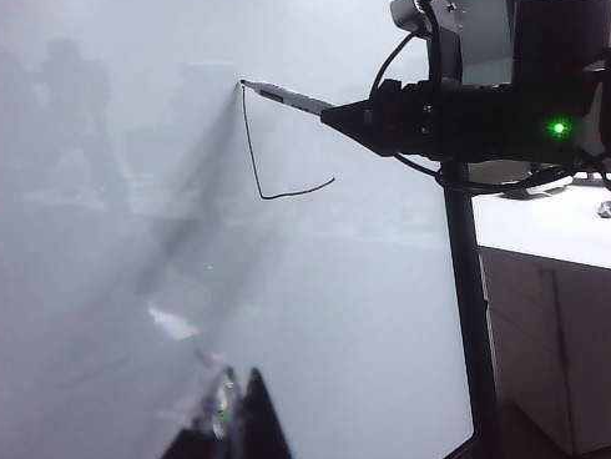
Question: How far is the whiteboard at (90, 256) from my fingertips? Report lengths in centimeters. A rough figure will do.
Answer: 39

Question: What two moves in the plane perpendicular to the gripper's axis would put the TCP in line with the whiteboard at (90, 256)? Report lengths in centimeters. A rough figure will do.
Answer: 16 left / 20 down

